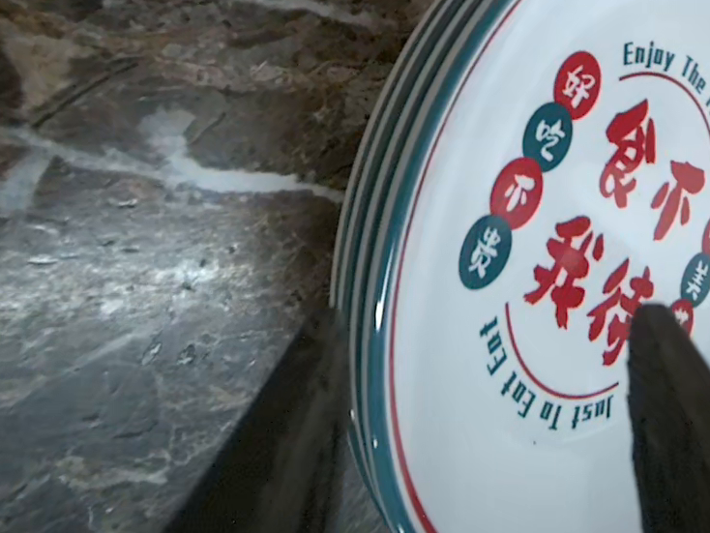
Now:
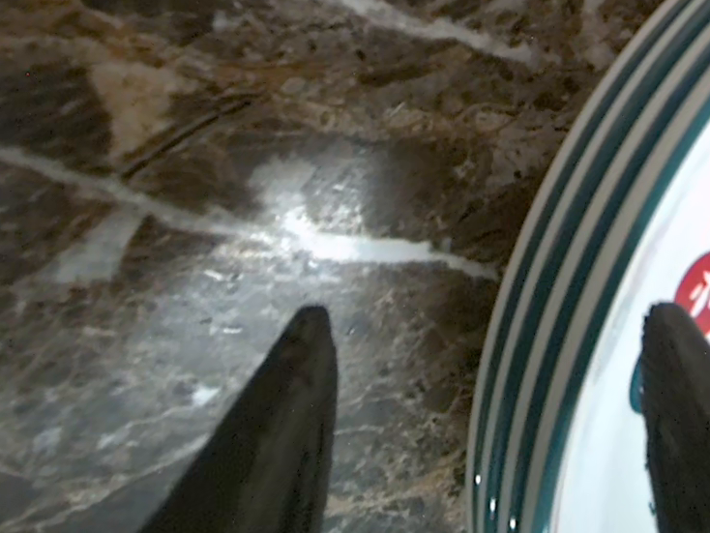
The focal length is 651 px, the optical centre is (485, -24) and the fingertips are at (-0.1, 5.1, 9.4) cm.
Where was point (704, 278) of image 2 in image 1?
[515, 180]
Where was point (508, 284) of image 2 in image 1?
[347, 201]
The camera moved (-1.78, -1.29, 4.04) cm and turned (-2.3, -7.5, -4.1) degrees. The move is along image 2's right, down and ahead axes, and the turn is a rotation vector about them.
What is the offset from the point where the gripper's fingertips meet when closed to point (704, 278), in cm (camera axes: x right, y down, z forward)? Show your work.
Match in image 1: (515, 180)
Lens distortion: small
Without the rotation = (515, 180) rotated by (2.3, 7.5, 4.1) degrees = (587, 159)
Disparity in y = 159 - 278 = -119 px
Pixels from centre = 159 - (-24) = 183 px
Depth = (focal length · move down - pixels from centre · move ahead) / disparity = (651 · (-1.29) - 183 · 4.04) / (-119) = (-839.79 - 739.32) / (-119) = -1579.11 / (-119) = 13.3 cm
Right of the camera ≈ 4.5 cm
Down from the camera ≈ 5.8 cm
From the fingertips = (right, down, depth) - fingertips = (4.5, 5.8, 13.3) - (-0.1, 5.1, 9.4) = (4.6, 0.7, 3.9) cm
If I closed now, would that point be between the fingertips? no
